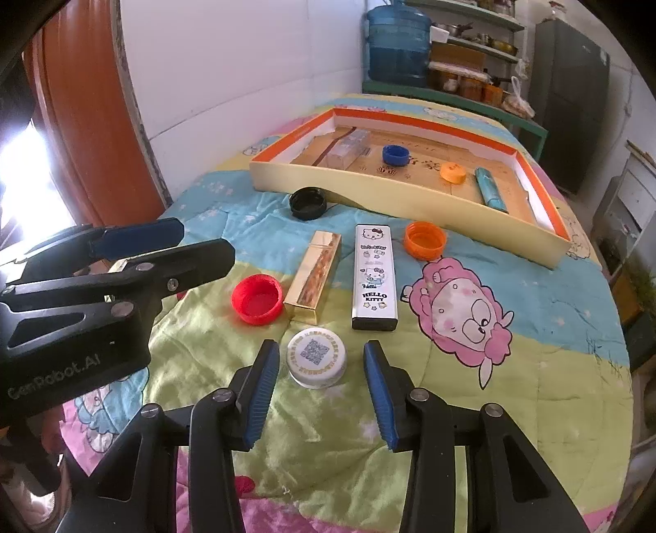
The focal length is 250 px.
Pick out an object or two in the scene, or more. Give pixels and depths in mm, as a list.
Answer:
- white round lid (317, 357): 117 mm
- small orange cap (453, 172): 221 mm
- gold box (314, 275): 142 mm
- white Hello Kitty box (374, 277): 147 mm
- red cap (257, 298): 151 mm
- blue cap (396, 155): 256 mm

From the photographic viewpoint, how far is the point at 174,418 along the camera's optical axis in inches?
2.55

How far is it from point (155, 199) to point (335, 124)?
0.952 feet

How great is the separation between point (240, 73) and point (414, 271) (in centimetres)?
36.5

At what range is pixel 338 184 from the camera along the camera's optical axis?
0.19 m

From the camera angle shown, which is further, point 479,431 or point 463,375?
point 463,375

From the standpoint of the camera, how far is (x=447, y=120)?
1.398 feet

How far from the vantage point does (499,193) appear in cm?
20.6

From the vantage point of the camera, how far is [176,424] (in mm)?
63

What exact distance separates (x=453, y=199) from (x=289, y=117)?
0.40 meters

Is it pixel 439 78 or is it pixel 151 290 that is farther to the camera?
pixel 439 78

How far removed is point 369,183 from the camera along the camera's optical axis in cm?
18.2

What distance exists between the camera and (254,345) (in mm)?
133

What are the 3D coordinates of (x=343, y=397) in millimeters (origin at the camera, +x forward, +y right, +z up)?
(113, 10, -57)

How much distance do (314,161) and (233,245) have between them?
14.6cm

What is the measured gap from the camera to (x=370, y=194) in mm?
189

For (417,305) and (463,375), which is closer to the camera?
(463,375)

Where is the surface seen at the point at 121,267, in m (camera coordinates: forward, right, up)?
(0.176, -0.185, 0.012)
